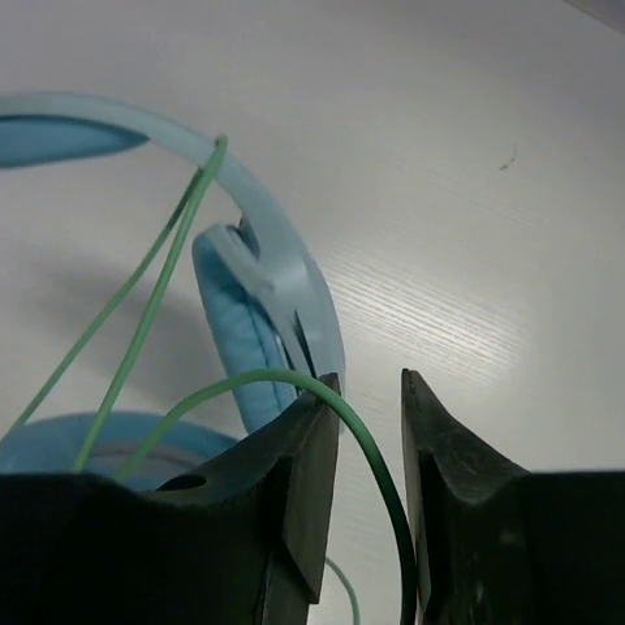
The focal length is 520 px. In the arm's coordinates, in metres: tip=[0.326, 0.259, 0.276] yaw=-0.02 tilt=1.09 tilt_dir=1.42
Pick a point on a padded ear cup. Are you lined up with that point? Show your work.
Padded ear cup: at (242, 328)
Going straight down, the gripper lands at: (305, 407)
Offset right in the image ~ -0.039 m
Offset up in the image ~ 0.025 m
Image right, in the arm's axes = (cos(yaw), sin(yaw)) = (cos(-0.02), sin(-0.02)) = (1.000, -0.020)
Image up, in the arm's axes = (-sin(yaw), cos(yaw)) = (0.020, 1.000)
Move = offset right * image right + offset up * image up = -0.039 * (1.000, -0.020) + 0.025 * (0.020, 1.000) = (-0.038, 0.026) m
Target = tip + move = (0.326, 0.259) + (-0.038, 0.026) = (0.288, 0.285) m
Distance to move = sqrt((-0.038)**2 + 0.026**2) = 0.046 m
Lined up (within 0.02 m)? 0.046 >= 0.02, so no
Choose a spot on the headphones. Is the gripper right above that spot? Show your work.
Headphones: at (268, 305)
Going straight down, the gripper lands at: (305, 407)
Offset right in the image ~ -0.029 m
Offset up in the image ~ 0.032 m
Image right, in the arm's axes = (cos(yaw), sin(yaw)) = (cos(-0.02), sin(-0.02)) = (1.000, -0.020)
Image up, in the arm's axes = (-sin(yaw), cos(yaw)) = (0.020, 1.000)
Move = offset right * image right + offset up * image up = -0.029 * (1.000, -0.020) + 0.032 * (0.020, 1.000) = (-0.028, 0.033) m
Target = tip + move = (0.326, 0.259) + (-0.028, 0.033) = (0.298, 0.292) m
Distance to move = sqrt((-0.028)**2 + 0.033**2) = 0.043 m
Lined up (within 0.02 m)? 0.043 >= 0.02, so no
